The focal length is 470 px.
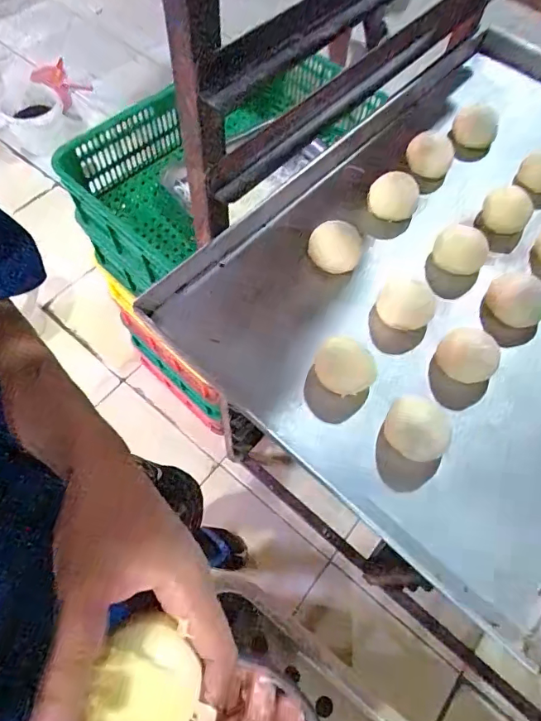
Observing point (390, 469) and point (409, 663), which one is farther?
point (409, 663)

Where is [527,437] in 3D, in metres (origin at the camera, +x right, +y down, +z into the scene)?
(0.249, 0.074, 0.453)

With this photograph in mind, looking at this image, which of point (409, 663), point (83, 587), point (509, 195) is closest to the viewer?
point (83, 587)

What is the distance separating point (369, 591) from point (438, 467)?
0.959 meters

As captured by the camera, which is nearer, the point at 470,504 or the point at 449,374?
the point at 470,504

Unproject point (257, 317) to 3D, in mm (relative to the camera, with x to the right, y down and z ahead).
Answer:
(-14, -47, 505)

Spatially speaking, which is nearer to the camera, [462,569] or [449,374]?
[462,569]

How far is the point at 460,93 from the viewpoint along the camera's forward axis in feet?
2.195

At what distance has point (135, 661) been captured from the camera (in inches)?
8.32

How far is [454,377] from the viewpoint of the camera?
0.467m

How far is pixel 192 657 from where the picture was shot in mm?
221

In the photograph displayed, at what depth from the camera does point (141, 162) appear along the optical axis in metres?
0.995

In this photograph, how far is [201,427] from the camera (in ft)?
4.573

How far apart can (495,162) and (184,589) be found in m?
0.658

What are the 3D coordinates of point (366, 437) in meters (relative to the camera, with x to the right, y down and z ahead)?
(0.090, 0.072, 0.436)

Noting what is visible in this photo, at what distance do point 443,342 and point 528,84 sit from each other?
1.532 feet

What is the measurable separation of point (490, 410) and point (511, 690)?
99.0cm

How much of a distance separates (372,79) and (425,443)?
1.347 feet

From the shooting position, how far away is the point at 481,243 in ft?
1.703

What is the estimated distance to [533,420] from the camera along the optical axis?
1.508 feet

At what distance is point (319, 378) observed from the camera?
1.506 feet

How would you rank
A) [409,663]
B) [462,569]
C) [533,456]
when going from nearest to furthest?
[462,569] < [533,456] < [409,663]

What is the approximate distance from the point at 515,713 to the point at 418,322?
109.7 centimetres
